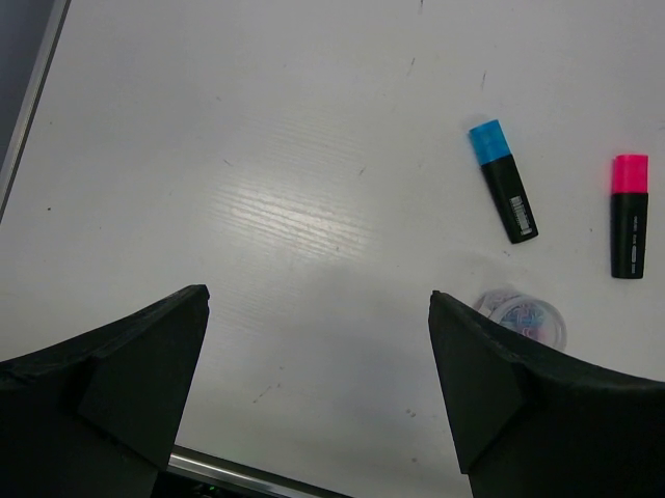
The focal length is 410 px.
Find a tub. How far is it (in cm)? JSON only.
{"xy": [524, 314], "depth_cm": 30.6}
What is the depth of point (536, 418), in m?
0.071
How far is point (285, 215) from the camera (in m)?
0.353
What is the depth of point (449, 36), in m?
0.357
